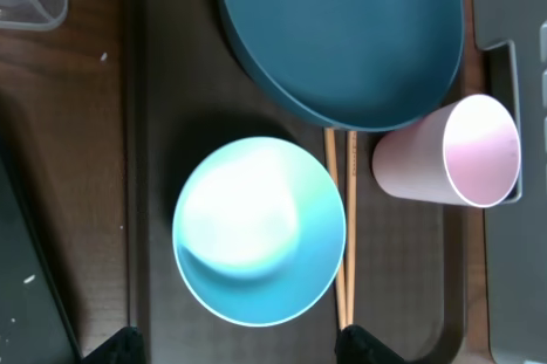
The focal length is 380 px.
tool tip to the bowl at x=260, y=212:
19.6 cm
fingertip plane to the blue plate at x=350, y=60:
26.6 cm
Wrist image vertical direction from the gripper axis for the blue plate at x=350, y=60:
up
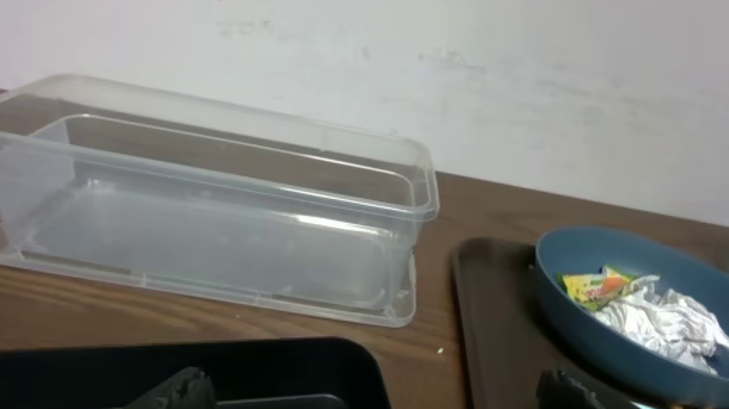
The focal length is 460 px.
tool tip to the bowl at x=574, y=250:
38.5 cm
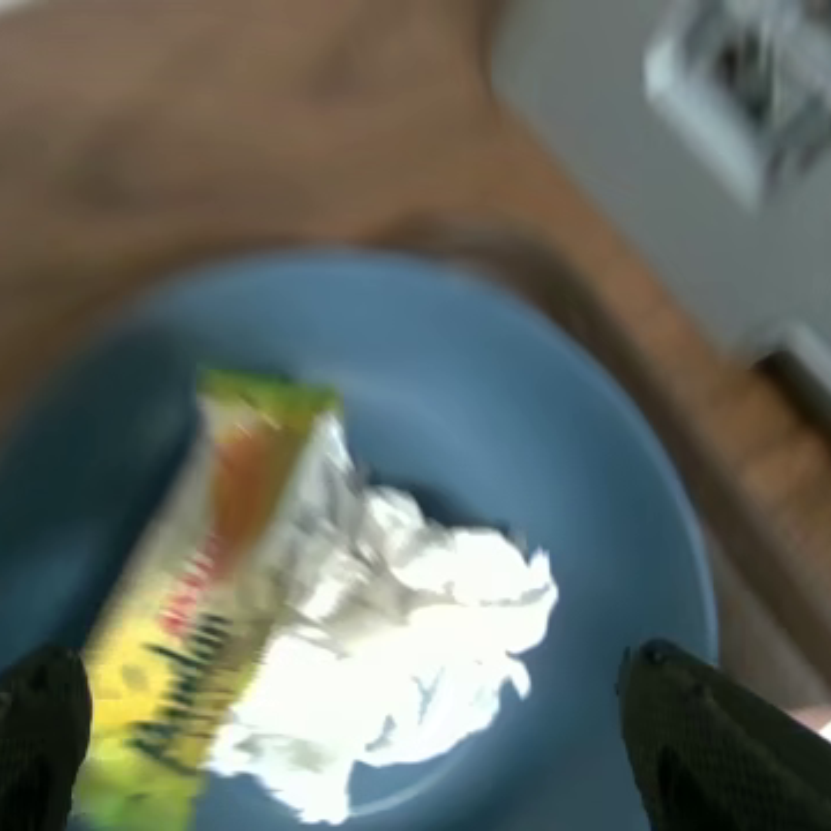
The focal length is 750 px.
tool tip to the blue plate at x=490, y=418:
15.5 cm
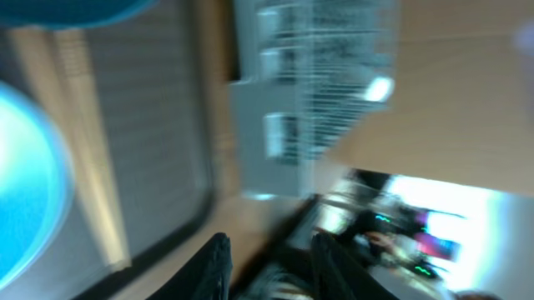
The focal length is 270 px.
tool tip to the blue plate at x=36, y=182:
14.7 cm
